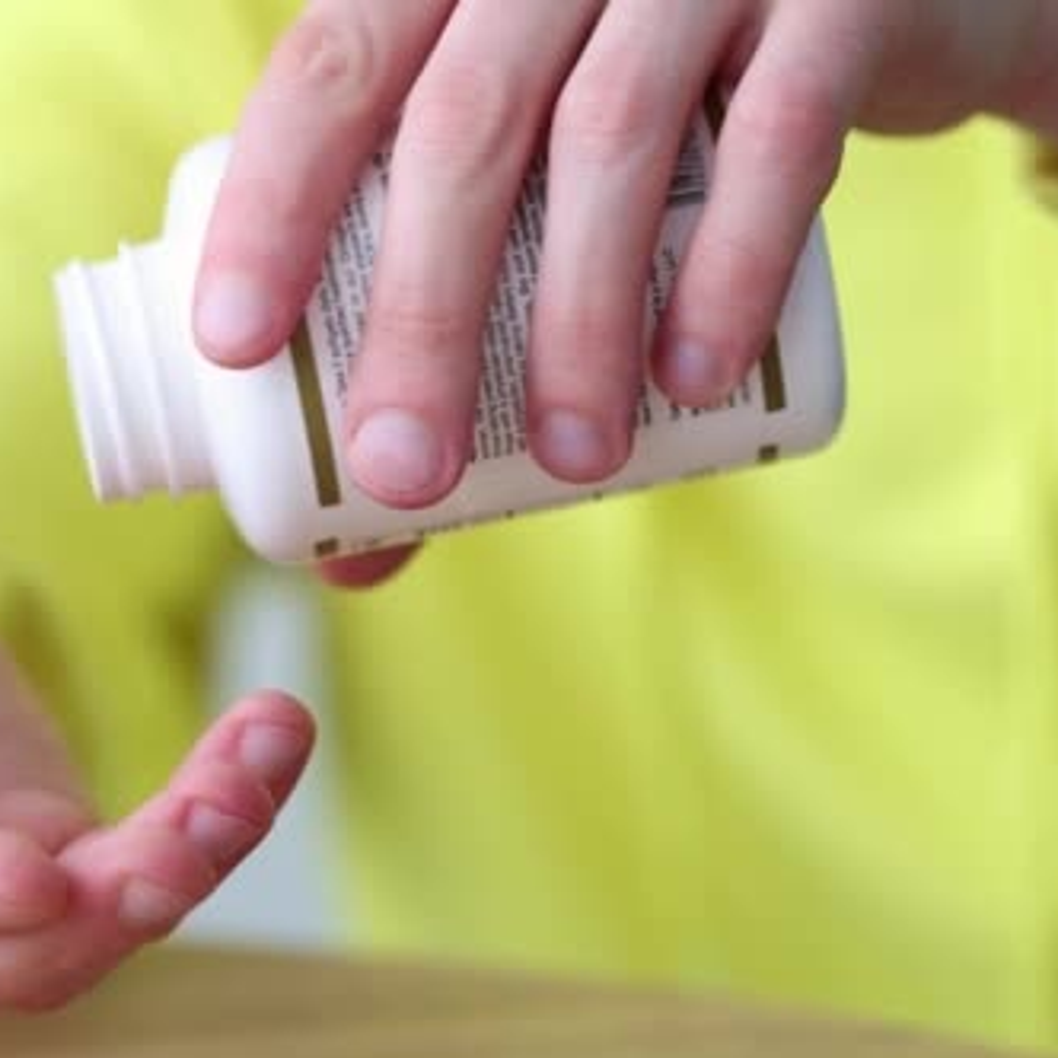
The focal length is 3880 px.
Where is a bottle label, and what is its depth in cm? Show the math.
Position in the image: (508, 368)
Opposite edges: (304, 393), (775, 342)
Size in pixels = sqrt((775 - 304)^2 + (393 - 342)^2) = 474 px
Real size: about 6.8 cm
Depth = focal length * real size / size in pixels = 3880 * 6.8 / 474 = 55.7 cm
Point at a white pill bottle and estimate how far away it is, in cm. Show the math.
Position in the image: (313, 371)
Opposite edges: (71, 384), (842, 377)
Size in pixels = sqrt((842 - 71)^2 + (384 - 377)^2) = 771 px
Real size: about 11.3 cm
Depth = focal length * real size / size in pixels = 3880 * 11.3 / 771 = 56.9 cm
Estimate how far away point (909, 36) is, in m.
0.574
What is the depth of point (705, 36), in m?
0.558
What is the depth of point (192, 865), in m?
0.530
